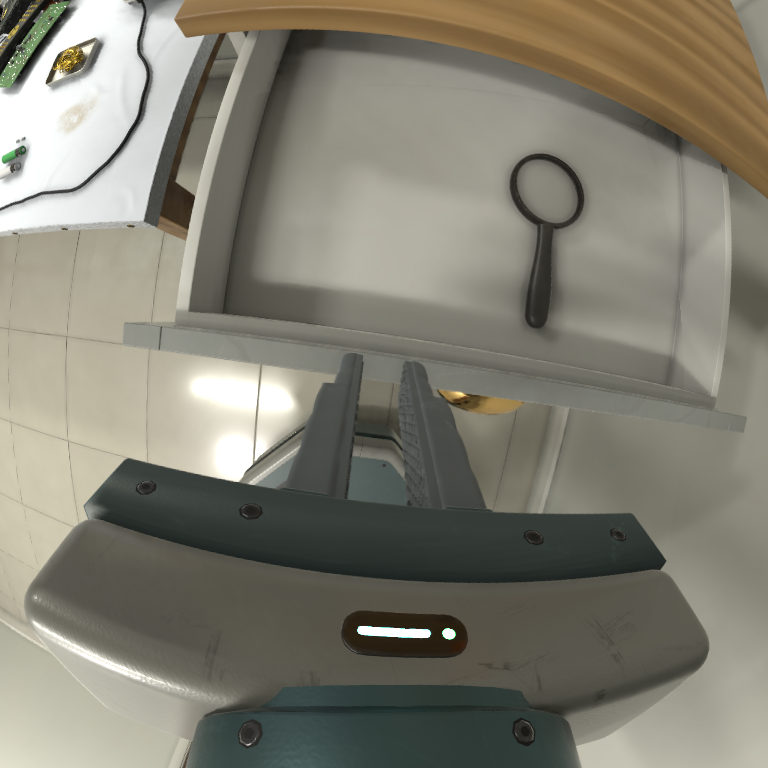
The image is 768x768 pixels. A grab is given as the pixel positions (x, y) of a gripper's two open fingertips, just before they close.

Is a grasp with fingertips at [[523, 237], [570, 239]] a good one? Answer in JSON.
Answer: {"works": true}

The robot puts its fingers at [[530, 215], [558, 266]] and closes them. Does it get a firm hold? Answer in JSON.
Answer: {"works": false, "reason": "finger_hits_object"}

